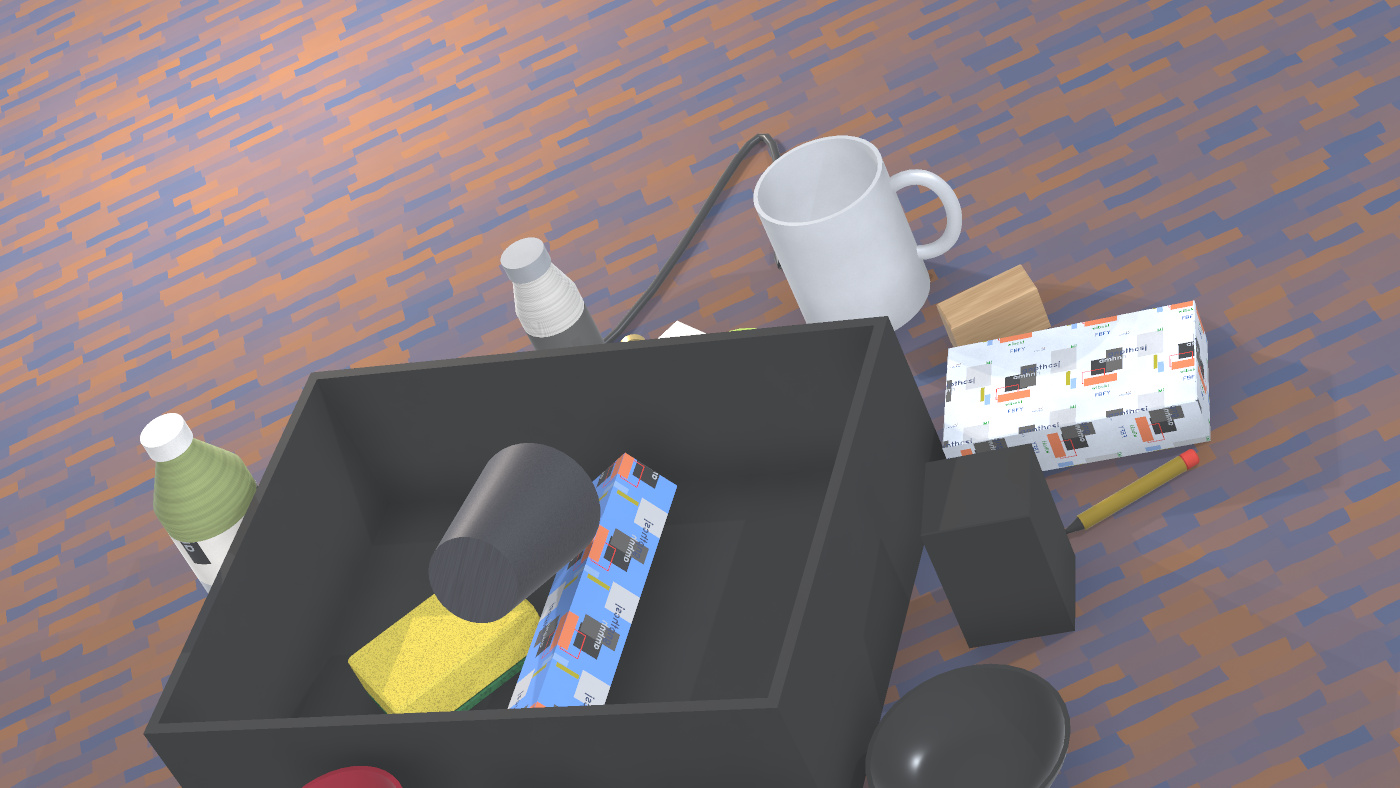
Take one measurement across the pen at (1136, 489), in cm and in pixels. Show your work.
Actual size ≈ 9.0 cm
Edges: (1066, 531), (1196, 455)
Apparent size = √((1196 - 1066)² + (531 - 455)²) = 151 px
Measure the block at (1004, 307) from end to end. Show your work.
Actual size ≈ 6.2 cm
Edges: (947, 331), (1038, 294)
Apparent size = √((1038 - 947)² + (331 - 294)²) = 98 px
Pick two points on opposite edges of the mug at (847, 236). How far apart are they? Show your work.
Actual size ≈ 12.8 cm
Edges: (754, 191), (928, 276)
Apparent size = √((928 - 754)² + (276 - 191)²) = 194 px
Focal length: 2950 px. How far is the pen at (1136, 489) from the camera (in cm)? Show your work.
Depth = focal length × actual size / apparent size = 2950 × 9.0 / 151 = 175.8 cm
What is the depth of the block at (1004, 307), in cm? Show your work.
Depth = focal length × actual size / apparent size = 2950 × 6.2 / 98 = 186.6 cm
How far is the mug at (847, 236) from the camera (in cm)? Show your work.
Depth = focal length × actual size / apparent size = 2950 × 12.8 / 194 = 194.6 cm
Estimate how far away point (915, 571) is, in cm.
176.0
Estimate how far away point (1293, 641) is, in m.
1.621
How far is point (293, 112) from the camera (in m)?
2.394
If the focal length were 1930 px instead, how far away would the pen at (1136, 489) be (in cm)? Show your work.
Depth = focal length × actual size / apparent size = 1930 × 9.0 / 151 = 115.0 cm
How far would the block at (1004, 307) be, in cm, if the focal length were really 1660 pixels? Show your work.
Depth = focal length × actual size / apparent size = 1660 × 6.2 / 98 = 105.0 cm
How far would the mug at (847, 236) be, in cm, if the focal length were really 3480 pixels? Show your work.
Depth = focal length × actual size / apparent size = 3480 × 12.8 / 194 = 229.6 cm
